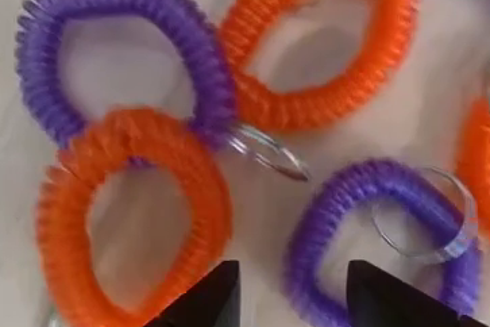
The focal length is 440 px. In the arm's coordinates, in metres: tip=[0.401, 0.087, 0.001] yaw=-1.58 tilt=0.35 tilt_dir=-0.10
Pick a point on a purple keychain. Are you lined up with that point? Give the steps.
Purple keychain: pixel (379, 250)
Going straight down, the gripper lands at: (300, 274)
Error right in the image ~ 0.023 m
Error up in the image ~ 0.005 m
Image right, in the arm's axes = (cos(yaw), sin(yaw)) = (cos(-1.58), sin(-1.58)) = (-0.009, -1.000)
Image up, in the arm's axes = (-sin(yaw), cos(yaw)) = (1.000, -0.009)
Move = error right * image right + error up * image up = 0.023 * (-0.009, -1.000) + 0.005 * (1.000, -0.009) = (0.005, -0.023) m
Goal = tip + move = (0.401, 0.087) + (0.005, -0.023) = (0.406, 0.064) m
Distance to move = sqrt(0.005**2 + (-0.023)**2) = 0.024 m
Lined up (within 0.02 m)? 0.024 >= 0.02, so no
